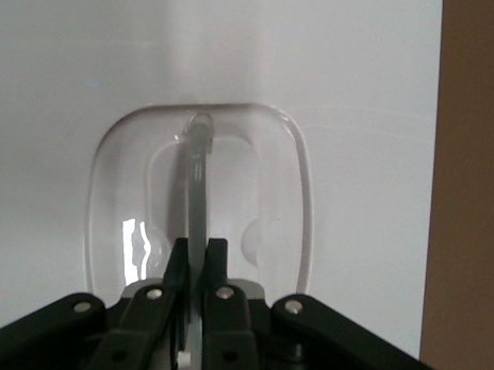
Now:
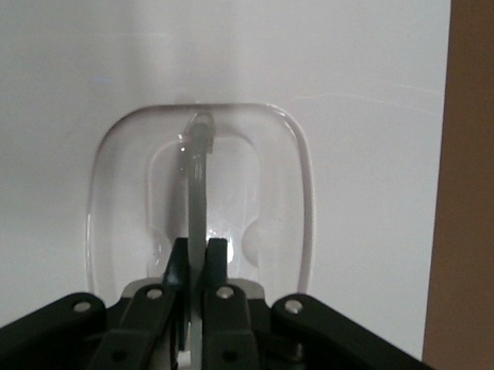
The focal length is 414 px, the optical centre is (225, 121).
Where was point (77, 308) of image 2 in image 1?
on the gripper
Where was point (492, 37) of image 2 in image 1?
out of view
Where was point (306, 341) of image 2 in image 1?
on the gripper
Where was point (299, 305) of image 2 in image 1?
on the gripper
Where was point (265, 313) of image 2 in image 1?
on the gripper
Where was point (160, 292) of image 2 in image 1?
on the gripper
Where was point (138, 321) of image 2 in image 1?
on the gripper
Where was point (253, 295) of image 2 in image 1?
on the gripper
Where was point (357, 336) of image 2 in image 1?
on the gripper
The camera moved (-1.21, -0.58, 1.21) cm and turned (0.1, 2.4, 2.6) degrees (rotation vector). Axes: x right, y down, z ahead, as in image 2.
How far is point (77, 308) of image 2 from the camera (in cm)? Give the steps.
Same point in image 1: it moves with the camera, so can't triangulate
Depth by eye ≈ 10.9 cm
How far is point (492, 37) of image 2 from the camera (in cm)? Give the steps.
Same point in image 1: out of view, so can't triangulate
Depth by eye ≈ 38.1 cm
